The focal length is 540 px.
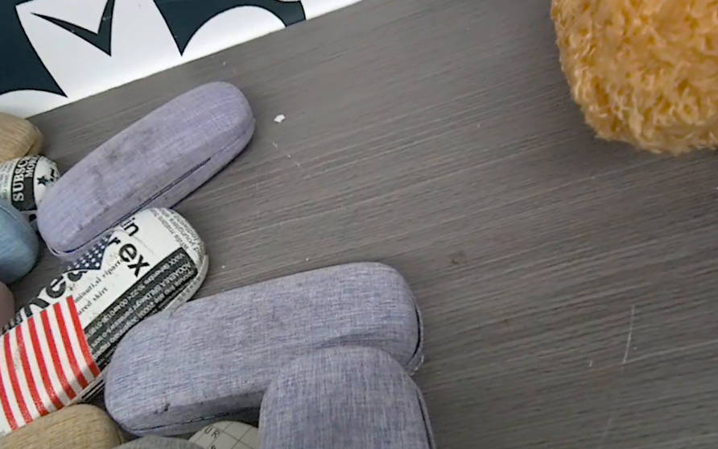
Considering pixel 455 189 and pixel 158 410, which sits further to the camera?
pixel 455 189

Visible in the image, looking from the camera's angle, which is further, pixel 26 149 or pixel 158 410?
pixel 26 149

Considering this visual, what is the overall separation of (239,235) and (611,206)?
0.683 ft

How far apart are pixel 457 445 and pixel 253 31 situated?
1.291 ft

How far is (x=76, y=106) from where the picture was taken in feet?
1.595

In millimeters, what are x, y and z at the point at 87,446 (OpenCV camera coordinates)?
(-125, 95, 230)

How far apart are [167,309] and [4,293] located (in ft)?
0.370

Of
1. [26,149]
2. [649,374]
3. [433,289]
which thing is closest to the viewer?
[649,374]

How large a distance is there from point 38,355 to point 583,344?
26.9cm

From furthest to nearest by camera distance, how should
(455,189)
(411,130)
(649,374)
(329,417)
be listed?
(411,130) → (455,189) → (649,374) → (329,417)

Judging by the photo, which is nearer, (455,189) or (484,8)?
(455,189)

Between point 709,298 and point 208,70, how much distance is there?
38.8cm

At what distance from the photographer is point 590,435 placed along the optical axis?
220 mm

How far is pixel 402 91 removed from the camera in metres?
0.385

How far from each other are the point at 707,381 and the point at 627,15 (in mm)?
145

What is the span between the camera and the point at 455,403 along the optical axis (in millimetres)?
240

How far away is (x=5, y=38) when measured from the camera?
0.479m

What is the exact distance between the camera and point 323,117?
38.9 centimetres

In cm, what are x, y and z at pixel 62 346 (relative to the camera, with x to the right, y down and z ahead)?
(-15.7, 6.0, 26.9)

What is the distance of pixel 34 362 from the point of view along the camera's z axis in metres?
0.265

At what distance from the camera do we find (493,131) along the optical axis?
13.30 inches

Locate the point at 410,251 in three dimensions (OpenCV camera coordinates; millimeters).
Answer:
(26, 16, 298)

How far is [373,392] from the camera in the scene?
0.605 feet
